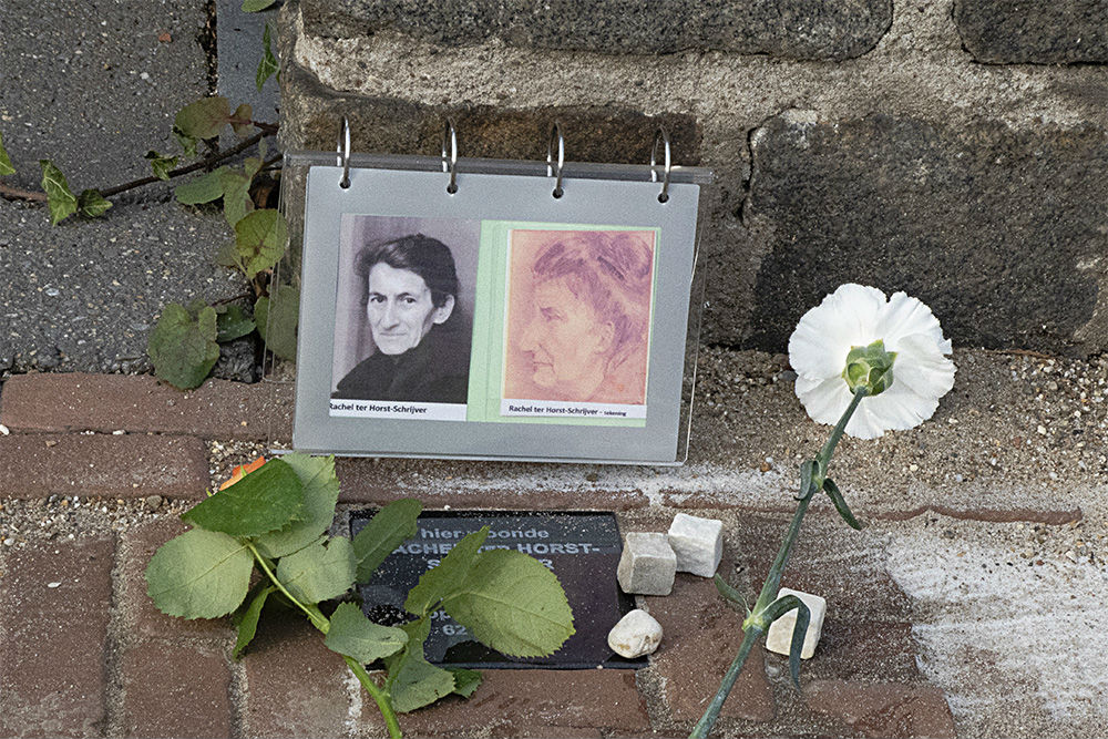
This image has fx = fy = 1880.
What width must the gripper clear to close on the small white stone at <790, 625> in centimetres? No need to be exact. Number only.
2

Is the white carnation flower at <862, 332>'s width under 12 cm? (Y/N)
Y.

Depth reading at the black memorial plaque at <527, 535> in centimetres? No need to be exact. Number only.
76

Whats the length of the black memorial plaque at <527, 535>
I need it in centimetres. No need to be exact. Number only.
10

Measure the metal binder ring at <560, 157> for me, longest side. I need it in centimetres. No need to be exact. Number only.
3

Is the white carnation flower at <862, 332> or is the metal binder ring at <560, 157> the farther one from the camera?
metal binder ring

